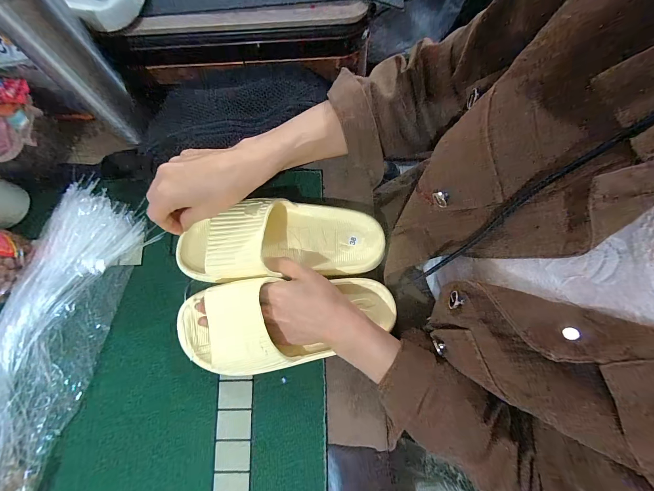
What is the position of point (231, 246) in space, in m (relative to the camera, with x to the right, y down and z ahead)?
(-0.104, 0.001, 0.308)

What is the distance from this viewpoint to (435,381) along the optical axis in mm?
271

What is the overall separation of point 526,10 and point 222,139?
0.384 meters

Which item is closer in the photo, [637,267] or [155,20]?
[637,267]

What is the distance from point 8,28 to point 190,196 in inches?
8.38

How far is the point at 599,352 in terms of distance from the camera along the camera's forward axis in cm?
15.4

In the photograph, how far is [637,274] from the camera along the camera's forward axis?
15.6cm

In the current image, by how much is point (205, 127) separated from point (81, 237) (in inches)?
8.52

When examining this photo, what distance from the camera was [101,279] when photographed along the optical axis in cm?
35.1

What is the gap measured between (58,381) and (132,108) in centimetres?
34.6

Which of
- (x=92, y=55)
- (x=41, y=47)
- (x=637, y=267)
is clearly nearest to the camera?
(x=637, y=267)

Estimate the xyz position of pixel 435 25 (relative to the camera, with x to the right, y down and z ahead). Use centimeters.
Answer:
(25.0, -50.8, 65.4)

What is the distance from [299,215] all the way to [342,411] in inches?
9.28

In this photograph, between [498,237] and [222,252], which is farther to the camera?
[222,252]

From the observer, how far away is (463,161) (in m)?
0.239

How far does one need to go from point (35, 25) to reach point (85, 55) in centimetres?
5.1

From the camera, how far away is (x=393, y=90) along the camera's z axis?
0.287m

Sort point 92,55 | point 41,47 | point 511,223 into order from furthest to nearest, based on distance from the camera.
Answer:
point 92,55 → point 41,47 → point 511,223

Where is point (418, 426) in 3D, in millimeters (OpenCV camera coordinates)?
(86, 171, 267)

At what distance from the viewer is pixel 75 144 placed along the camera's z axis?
1.333ft

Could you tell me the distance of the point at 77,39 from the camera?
295 millimetres

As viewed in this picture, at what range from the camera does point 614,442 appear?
0.159 metres

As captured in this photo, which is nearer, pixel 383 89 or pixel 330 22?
pixel 383 89
